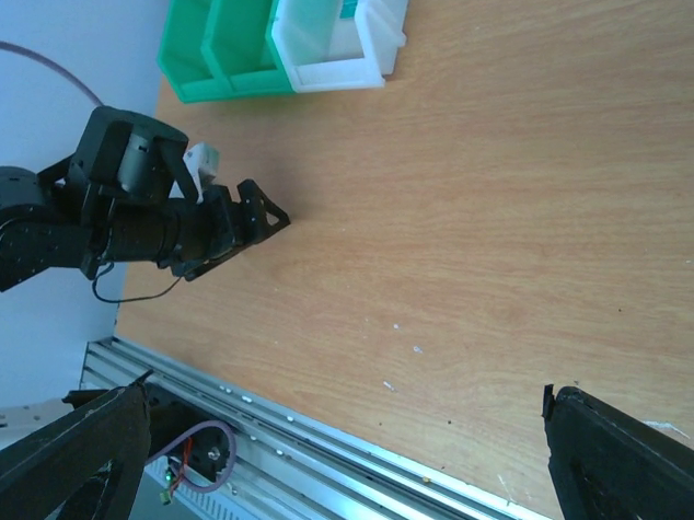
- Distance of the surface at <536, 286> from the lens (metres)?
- ~0.336 m
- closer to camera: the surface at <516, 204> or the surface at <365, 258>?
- the surface at <516, 204>
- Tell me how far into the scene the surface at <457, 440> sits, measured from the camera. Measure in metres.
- ~0.358 m
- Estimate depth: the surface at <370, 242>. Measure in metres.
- ~0.435 m
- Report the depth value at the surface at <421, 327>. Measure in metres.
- ~0.389 m
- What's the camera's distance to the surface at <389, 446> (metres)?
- ~0.395 m
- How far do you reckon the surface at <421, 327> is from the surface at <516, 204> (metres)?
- ~0.133 m
